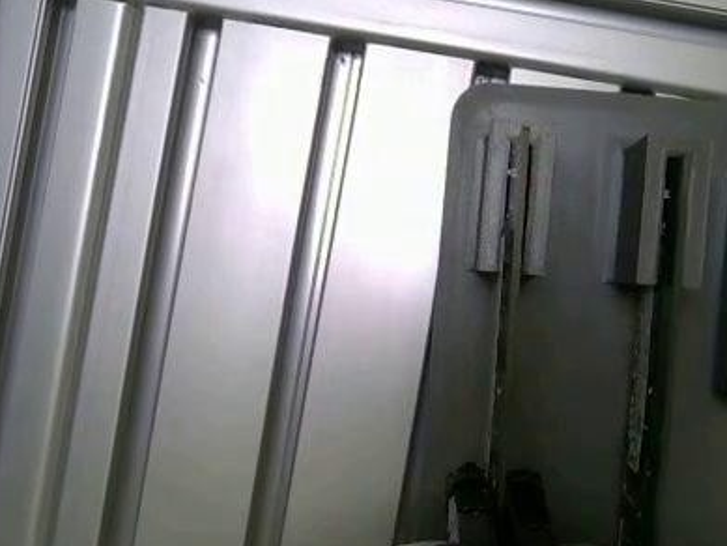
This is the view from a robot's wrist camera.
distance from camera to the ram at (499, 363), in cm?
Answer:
18 cm
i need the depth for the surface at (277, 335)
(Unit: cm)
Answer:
20 cm
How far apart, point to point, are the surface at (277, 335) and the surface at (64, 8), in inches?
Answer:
4 in
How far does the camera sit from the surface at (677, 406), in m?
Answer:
0.18 m
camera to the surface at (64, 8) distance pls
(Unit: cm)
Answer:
21 cm
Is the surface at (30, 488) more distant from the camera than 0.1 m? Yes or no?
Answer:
yes
